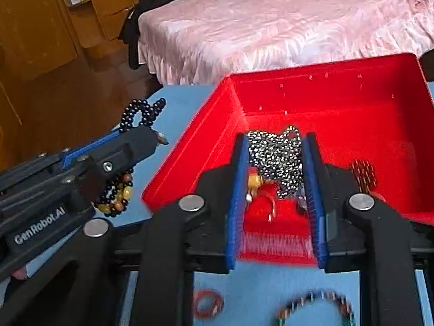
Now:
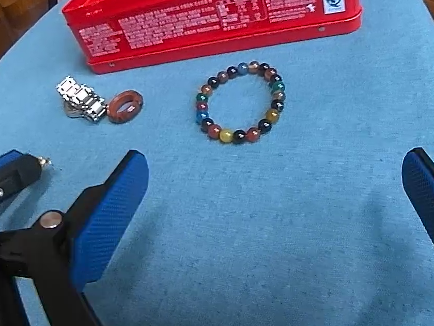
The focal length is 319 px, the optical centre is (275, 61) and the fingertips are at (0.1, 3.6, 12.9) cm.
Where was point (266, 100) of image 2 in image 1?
out of view
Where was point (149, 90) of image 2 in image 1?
[230, 293]
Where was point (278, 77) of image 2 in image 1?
[351, 316]
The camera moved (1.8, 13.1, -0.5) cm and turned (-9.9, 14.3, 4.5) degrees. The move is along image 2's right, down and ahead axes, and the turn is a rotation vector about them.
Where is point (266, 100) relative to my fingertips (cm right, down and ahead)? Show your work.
In image 1: out of view, so can't triangulate
Estimated depth ~ 19.7 cm
Right of the camera = (x - centre x) * depth / focal length = (266 - 275) * 19.7 / 319 = -0.6 cm
Down from the camera = (y - centre y) * depth / focal length = (100 - 61) * 19.7 / 319 = 2.4 cm
Offset = (right, down, depth) - fingertips = (-0.6, 2.4, 19.7) - (0.1, 3.6, 12.9) = (-0.7, -1.2, 6.8) cm
Would closing now pinch that exact spot? no
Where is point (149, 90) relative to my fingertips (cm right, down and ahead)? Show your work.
In image 1: (230, 293)
Lens distortion: too large to triangulate
Estimated depth ~ 22.6 cm
Right of the camera ~ -9.5 cm
Down from the camera ~ 2.2 cm
Offset = (right, down, depth) - fingertips = (-9.5, 2.2, 22.6) - (0.1, 3.6, 12.9) = (-9.6, -1.4, 9.7) cm
Would closing now pinch that exact spot? no
